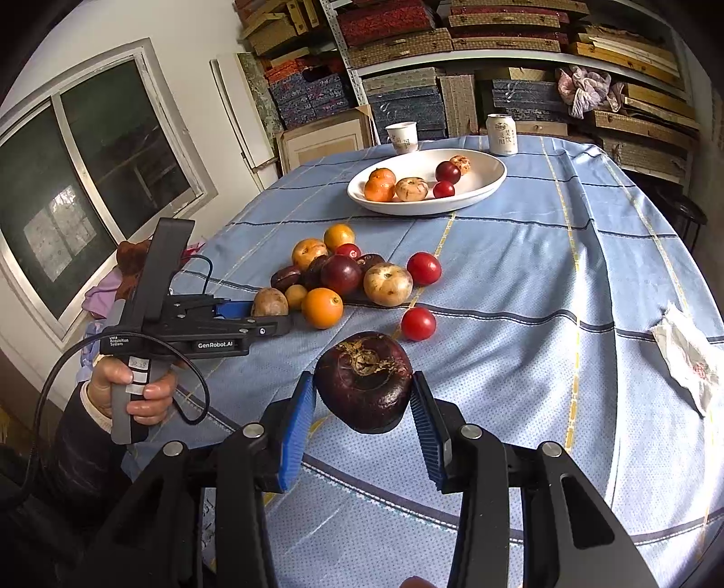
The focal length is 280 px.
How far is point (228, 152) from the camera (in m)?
1.295
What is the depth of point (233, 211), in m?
1.433
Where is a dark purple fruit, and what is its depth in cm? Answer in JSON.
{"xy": [364, 384], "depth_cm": 11.1}
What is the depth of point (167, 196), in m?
1.142
